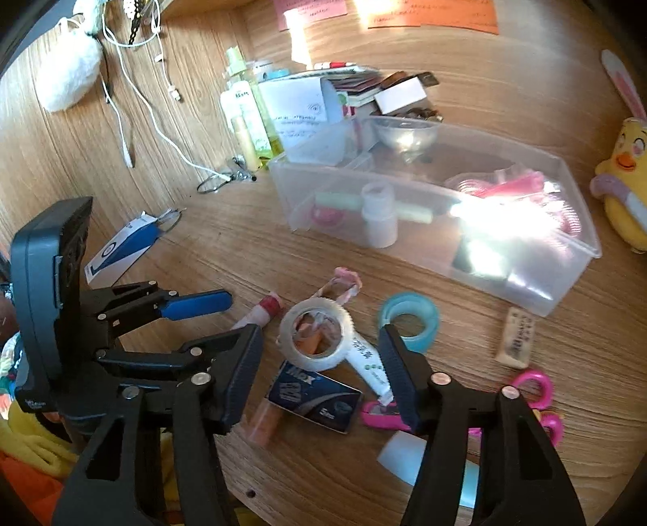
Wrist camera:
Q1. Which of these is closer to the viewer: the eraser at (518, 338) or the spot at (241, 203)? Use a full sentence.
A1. In the depth comparison of the eraser at (518, 338) and the spot at (241, 203), the closer one is the eraser at (518, 338).

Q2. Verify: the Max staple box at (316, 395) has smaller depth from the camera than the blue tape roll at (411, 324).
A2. Yes.

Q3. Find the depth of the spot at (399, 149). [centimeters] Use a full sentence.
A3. From where the picture was taken, the spot at (399, 149) is about 27.1 cm away.

